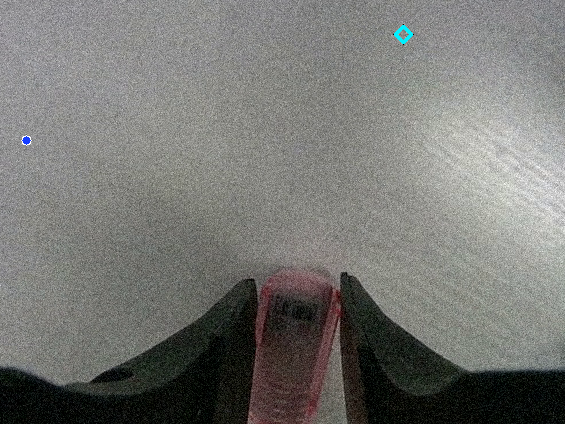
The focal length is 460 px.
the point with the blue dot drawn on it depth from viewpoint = 166 mm
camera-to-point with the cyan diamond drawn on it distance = 154 mm
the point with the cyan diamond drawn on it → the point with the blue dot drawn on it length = 136 mm
